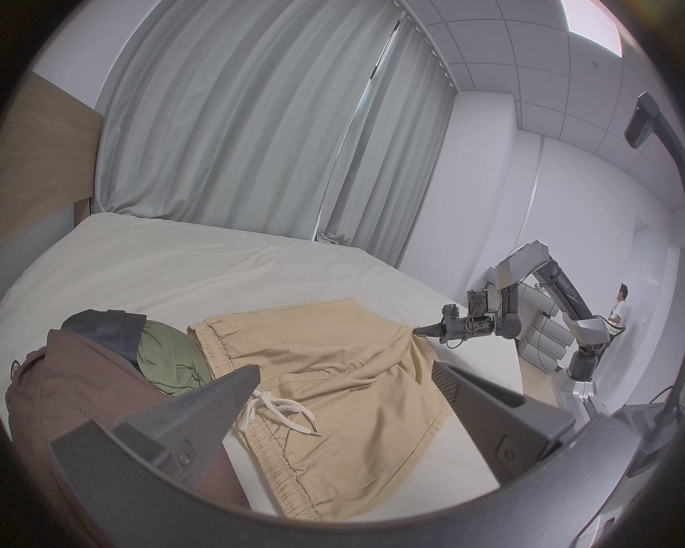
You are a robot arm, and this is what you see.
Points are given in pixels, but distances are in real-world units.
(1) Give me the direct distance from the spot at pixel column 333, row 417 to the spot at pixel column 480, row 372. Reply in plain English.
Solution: Straight-line distance, the spot at pixel column 333, row 417 to the spot at pixel column 480, row 372: 0.469 m.
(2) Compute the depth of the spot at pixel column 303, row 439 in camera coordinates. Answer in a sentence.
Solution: The z-distance from the camera to the spot at pixel column 303, row 439 is 0.173 m.
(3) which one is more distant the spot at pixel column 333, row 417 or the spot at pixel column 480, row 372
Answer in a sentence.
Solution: Of the spot at pixel column 333, row 417 and the spot at pixel column 480, row 372, the more remote from the camera is the spot at pixel column 480, row 372.
